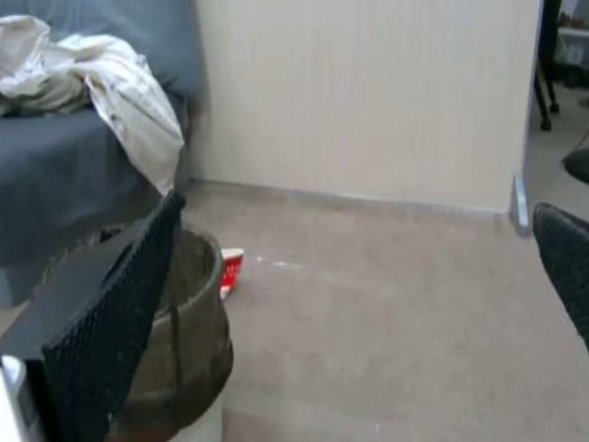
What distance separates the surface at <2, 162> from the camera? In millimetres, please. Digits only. 940
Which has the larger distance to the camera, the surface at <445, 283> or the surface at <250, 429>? surface at <445, 283>
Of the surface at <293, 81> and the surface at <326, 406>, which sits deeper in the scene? surface at <293, 81>
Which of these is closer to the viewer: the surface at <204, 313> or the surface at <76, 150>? surface at <204, 313>
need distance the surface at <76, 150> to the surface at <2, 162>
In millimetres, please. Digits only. 176
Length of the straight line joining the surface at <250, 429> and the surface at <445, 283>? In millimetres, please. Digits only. 570
